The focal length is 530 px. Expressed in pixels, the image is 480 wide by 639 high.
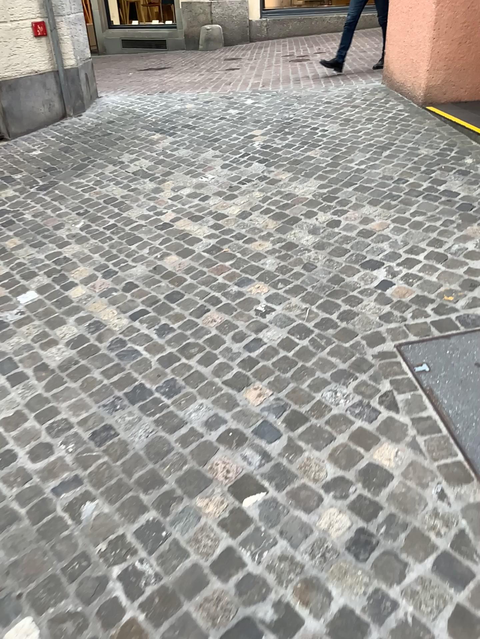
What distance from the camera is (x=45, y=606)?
4.76 ft

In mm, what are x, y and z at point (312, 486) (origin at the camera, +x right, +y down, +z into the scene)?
(227, 539, 1653)

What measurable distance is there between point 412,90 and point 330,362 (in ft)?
12.0

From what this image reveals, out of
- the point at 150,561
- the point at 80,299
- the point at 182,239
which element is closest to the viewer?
the point at 150,561

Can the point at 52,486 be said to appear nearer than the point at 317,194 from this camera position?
Yes

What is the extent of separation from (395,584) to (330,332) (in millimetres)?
1080

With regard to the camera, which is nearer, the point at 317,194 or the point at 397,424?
the point at 397,424

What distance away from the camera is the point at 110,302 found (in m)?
2.70

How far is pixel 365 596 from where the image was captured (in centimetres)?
136

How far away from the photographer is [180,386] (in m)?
2.12

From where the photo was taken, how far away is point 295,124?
4.59 meters

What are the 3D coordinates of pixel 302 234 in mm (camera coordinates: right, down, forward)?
(355, -436, 2988)

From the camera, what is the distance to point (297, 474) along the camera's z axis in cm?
170

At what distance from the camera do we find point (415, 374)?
1.99 metres

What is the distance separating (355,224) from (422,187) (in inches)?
23.9

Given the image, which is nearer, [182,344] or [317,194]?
[182,344]

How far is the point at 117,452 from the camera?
6.15 ft

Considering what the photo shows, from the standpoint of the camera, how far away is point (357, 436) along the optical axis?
5.87ft

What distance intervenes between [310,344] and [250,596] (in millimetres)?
1054

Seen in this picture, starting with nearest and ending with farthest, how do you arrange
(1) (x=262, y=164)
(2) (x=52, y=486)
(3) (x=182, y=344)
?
(2) (x=52, y=486)
(3) (x=182, y=344)
(1) (x=262, y=164)

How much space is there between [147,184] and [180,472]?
2.65 meters

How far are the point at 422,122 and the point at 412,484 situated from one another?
135 inches

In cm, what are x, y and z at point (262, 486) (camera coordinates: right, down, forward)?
(7, 55, 168)
